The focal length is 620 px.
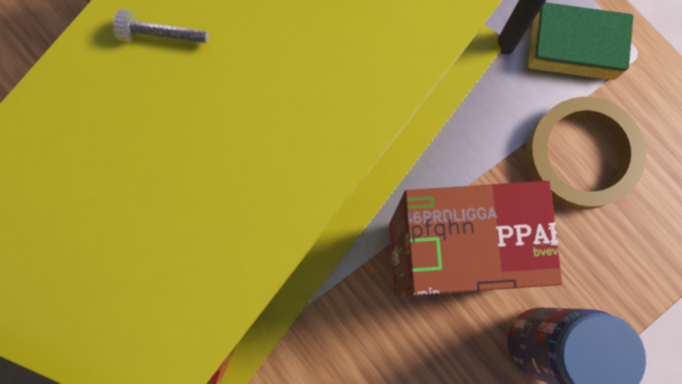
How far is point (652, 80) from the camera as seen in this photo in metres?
0.601

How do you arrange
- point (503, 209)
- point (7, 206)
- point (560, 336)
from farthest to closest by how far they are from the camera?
point (560, 336), point (503, 209), point (7, 206)

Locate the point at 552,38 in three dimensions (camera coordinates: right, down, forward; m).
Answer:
(0.196, -0.142, 0.576)

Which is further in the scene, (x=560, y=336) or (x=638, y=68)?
(x=638, y=68)

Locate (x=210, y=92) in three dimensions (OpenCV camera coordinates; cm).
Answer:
(-6.3, -4.8, 29.9)

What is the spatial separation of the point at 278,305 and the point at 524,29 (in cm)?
33.0

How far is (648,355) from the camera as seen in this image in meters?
1.158

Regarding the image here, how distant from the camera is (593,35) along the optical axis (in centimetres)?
57.6

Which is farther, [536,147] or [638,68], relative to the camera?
[638,68]

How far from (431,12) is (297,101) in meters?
0.079

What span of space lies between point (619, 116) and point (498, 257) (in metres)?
0.261

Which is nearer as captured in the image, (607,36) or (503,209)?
(503,209)

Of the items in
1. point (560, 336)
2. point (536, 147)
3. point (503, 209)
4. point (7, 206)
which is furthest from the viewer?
point (536, 147)

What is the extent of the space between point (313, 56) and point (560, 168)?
364 millimetres

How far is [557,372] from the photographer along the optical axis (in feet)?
1.428

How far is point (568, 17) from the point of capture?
0.579 metres

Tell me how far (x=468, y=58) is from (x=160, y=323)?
1.377 feet

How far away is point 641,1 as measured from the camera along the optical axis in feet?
4.193

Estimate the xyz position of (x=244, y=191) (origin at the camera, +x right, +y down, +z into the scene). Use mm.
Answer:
(-45, 0, 290)

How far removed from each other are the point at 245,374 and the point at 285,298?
0.075m

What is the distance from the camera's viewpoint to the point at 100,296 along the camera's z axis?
0.283 meters

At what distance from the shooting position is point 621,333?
42.2 cm

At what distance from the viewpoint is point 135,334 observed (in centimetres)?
28.0
